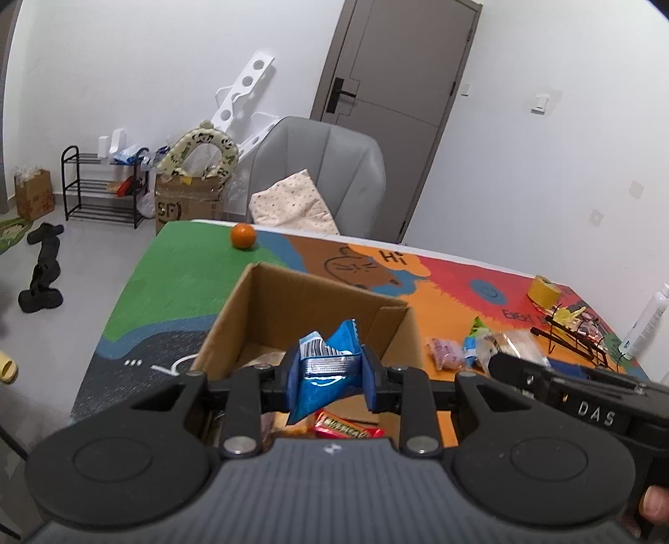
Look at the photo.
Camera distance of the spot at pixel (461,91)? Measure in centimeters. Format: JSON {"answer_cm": 163.7}
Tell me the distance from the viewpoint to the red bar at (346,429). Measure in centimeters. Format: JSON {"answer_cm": 24.5}
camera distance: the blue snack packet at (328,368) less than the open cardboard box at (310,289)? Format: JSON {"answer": true}
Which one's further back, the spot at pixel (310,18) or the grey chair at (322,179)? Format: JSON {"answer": "spot at pixel (310,18)"}
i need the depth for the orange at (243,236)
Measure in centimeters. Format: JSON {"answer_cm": 47.3}
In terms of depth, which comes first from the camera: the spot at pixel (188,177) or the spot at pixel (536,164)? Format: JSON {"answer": "spot at pixel (536,164)"}
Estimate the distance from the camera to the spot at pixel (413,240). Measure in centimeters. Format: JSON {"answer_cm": 213.8}
